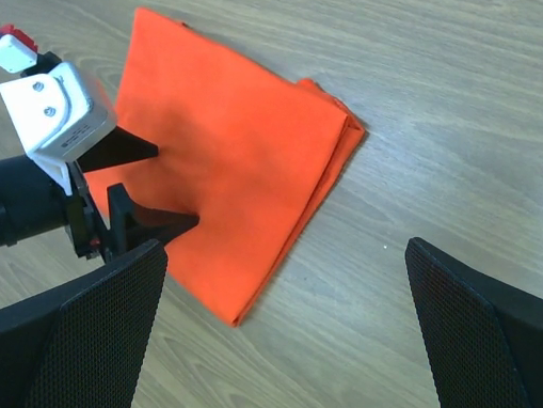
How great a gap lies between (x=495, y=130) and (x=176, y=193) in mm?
275

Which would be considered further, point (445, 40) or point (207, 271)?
point (207, 271)

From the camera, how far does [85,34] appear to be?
0.488 meters

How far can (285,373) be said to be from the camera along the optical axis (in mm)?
352

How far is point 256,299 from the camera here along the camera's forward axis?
0.365 meters

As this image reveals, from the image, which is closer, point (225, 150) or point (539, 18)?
point (539, 18)

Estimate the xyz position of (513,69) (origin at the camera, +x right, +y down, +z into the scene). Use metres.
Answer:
(0.160, -0.089, 0.266)

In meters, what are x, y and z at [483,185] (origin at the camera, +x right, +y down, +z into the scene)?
(0.143, -0.013, 0.275)

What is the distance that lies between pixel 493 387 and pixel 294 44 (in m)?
0.318

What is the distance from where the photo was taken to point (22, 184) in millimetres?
275

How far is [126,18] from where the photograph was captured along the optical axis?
45.4 centimetres

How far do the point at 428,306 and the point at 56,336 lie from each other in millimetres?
98

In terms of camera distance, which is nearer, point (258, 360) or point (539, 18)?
point (539, 18)

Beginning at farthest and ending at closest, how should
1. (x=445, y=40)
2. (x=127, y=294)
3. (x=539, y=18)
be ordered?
(x=445, y=40) → (x=539, y=18) → (x=127, y=294)

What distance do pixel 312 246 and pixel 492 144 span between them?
153mm

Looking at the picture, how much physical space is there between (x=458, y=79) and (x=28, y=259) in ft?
1.722

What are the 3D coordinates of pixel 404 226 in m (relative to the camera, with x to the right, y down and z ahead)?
(0.097, 0.017, 0.303)

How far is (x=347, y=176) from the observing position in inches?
12.84

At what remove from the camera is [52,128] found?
0.746 ft

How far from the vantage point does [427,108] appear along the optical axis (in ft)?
0.967

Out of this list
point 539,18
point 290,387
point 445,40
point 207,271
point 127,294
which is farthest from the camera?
point 207,271

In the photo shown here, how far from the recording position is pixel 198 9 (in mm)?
402

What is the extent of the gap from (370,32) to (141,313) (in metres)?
0.273
